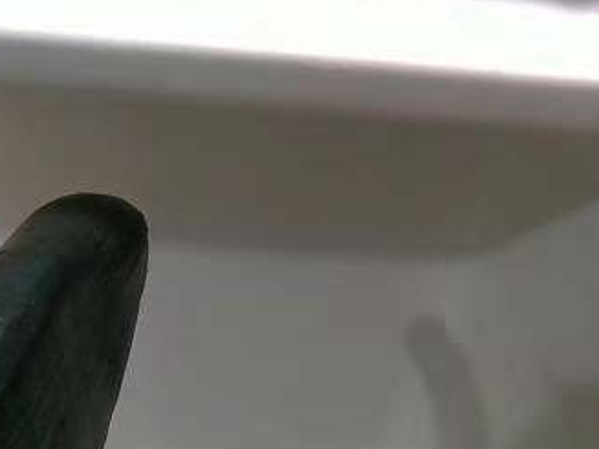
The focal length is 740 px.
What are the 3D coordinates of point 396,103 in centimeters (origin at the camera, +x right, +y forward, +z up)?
(1.4, 10.0, 1.7)

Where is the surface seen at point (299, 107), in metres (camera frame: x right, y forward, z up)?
(0.000, 0.100, 0.016)

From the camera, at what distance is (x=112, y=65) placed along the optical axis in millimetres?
97

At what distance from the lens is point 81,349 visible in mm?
75

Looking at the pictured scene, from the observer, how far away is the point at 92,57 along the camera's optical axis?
0.096m

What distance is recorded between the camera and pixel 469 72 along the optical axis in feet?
0.326

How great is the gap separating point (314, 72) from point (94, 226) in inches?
1.39

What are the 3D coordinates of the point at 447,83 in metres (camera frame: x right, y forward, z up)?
(0.021, 0.099, 0.019)

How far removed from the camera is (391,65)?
0.098 metres

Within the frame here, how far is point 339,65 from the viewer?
0.098m

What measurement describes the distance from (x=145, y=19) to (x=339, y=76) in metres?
0.027

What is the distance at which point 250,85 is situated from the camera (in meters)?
0.098

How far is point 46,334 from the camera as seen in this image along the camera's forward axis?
0.219ft

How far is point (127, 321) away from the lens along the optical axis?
0.091 m

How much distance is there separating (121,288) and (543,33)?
68 millimetres
